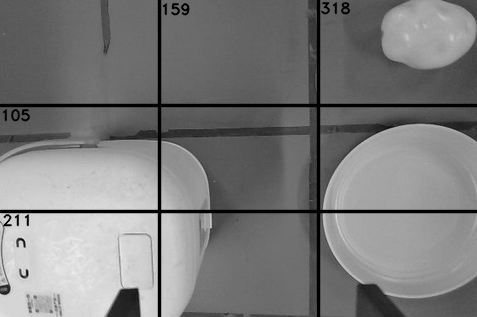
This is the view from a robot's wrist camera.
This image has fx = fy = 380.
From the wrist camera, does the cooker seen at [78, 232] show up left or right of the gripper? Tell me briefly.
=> Confirmed: left.
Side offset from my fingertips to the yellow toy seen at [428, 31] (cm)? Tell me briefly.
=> About 19.5 cm right, I think.
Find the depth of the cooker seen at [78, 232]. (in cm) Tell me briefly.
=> Maybe 29.2 cm.
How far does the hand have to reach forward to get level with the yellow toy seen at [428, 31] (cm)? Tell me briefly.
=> 22.5 cm forward.
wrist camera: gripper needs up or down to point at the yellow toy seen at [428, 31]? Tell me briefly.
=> Up in the wrist-cam view.
